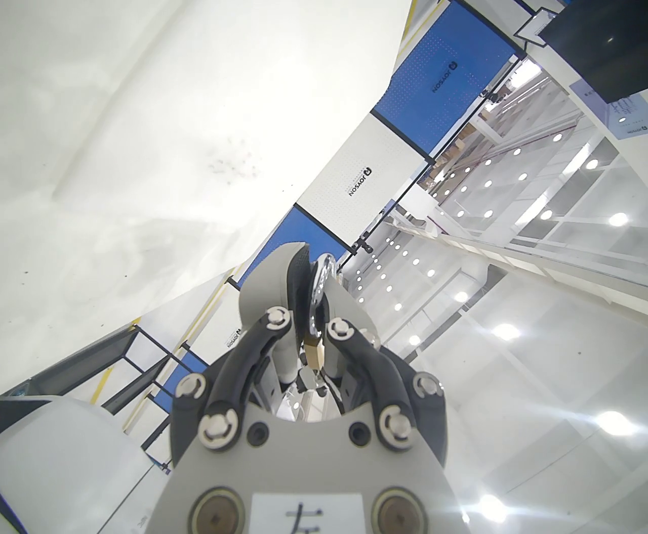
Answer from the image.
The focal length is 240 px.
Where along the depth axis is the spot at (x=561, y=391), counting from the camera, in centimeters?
I'd estimate 459.4 cm.
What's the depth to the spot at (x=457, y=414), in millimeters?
It's about 6203 mm away.
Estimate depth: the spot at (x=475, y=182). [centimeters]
Looks like 853.8 cm.
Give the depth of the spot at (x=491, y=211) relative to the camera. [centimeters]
738.7 cm, roughly.
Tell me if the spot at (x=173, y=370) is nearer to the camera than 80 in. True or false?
False
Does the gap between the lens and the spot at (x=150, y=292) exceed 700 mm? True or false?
False
